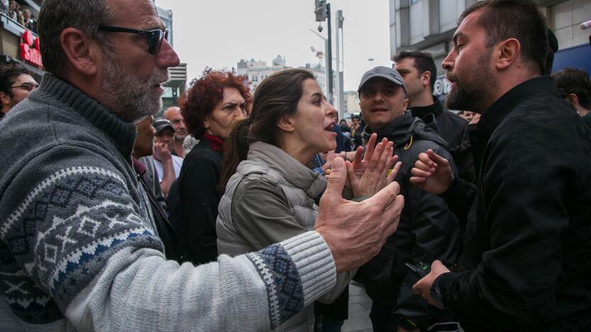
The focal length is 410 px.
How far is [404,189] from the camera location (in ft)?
9.66

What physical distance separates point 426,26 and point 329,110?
1656cm

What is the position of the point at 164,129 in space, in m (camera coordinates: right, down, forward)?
(-1.72, -0.48, 5.39)

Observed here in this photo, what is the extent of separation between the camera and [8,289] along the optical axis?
1.13m

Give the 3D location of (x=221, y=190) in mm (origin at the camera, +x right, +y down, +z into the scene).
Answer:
(-502, 166, 2771)

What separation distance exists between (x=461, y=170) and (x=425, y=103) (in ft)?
4.24

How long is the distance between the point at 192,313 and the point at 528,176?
132 cm

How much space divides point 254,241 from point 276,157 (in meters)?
0.53

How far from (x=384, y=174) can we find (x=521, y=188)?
2.35 ft

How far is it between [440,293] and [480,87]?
1072mm

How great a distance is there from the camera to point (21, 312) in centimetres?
113

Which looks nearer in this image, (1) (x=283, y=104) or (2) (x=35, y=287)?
(2) (x=35, y=287)

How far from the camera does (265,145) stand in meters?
2.39

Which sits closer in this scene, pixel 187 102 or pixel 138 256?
pixel 138 256

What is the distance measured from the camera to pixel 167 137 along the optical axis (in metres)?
5.42

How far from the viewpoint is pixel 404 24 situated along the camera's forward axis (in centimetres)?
1959

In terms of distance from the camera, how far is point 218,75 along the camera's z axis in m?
4.05

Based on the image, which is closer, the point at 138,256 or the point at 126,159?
the point at 138,256

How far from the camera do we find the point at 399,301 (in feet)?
9.23

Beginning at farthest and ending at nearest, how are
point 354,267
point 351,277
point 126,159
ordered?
point 351,277 > point 126,159 > point 354,267

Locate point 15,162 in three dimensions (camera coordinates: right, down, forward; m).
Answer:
(-0.73, -0.01, 1.08)

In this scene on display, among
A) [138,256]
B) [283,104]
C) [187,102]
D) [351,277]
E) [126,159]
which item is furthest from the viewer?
[187,102]

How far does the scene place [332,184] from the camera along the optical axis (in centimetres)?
135
